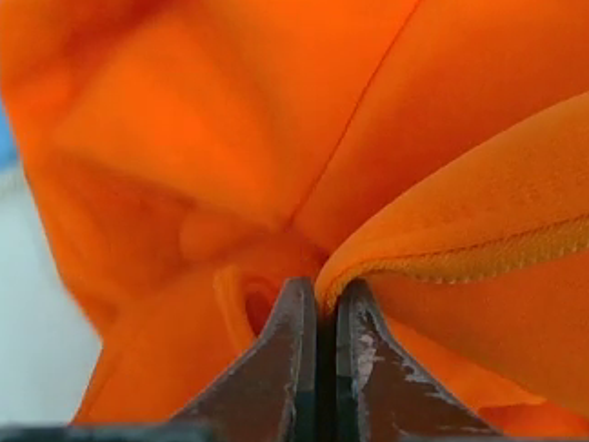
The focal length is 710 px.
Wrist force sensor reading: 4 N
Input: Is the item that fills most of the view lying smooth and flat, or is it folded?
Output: It is folded and creased rather than lying flat.
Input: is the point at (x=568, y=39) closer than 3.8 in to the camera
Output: no
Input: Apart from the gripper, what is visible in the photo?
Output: Orange fabric, a white surface, something blue
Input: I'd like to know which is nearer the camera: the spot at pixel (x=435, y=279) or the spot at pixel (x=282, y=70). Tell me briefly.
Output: The spot at pixel (x=435, y=279) is the nearer one.
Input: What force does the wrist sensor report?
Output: The wrist sensor reports a force of 4 N.
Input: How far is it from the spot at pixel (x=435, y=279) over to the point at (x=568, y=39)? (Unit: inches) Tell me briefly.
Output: I get 4 in.
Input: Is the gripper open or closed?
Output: The gripper is closed, with its fingers brought together.
